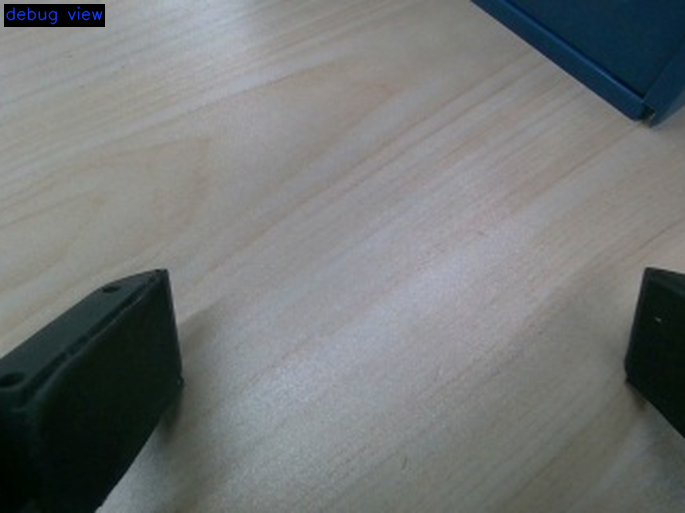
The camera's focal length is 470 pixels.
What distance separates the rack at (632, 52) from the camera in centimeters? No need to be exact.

12

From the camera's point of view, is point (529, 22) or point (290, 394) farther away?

point (529, 22)

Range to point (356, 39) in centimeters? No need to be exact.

15

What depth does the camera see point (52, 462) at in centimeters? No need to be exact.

6

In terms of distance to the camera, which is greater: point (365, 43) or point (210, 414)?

point (365, 43)

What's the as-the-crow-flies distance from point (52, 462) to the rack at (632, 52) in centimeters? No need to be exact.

15

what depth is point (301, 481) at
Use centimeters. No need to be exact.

9

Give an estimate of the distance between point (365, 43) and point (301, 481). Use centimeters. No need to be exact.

12

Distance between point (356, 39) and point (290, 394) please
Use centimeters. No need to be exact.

11

